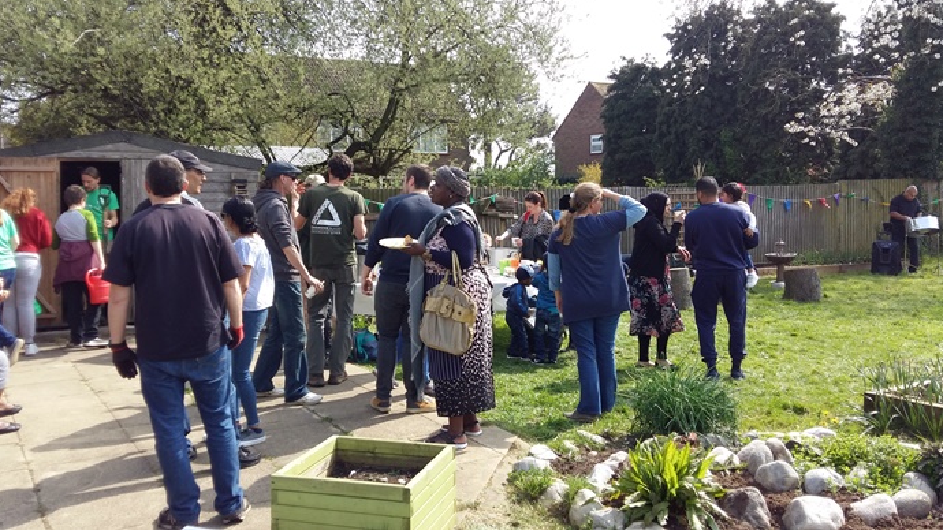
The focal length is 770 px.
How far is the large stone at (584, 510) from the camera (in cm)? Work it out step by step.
Endpoints: (595, 493), (569, 523)
Real span ≈ 19.5 cm
Span in pixels = √((595 − 569)² + (523 − 493)²) = 40 px
Depth = focal length × real span / span in pixels = 770 × 19.5 / 40 = 375.4 cm
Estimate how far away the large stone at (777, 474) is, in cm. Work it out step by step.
Endpoints: (753, 478), (800, 478)
Real span ≈ 24.5 cm
Span in pixels = 800 − 753 = 47 px
Depth = focal length × real span / span in pixels = 770 × 24.5 / 47 = 401.4 cm
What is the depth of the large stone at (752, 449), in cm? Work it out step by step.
Endpoints: (737, 454), (772, 454)
Real span ≈ 19.7 cm
Span in pixels = 772 − 737 = 35 px
Depth = focal length × real span / span in pixels = 770 × 19.7 / 35 = 433.4 cm
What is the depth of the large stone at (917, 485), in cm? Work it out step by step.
Endpoints: (902, 477), (936, 495)
Real span ≈ 19.7 cm
Span in pixels = √((936 − 902)² + (495 − 477)²) = 38 px
Depth = focal length × real span / span in pixels = 770 × 19.7 / 38 = 399.2 cm
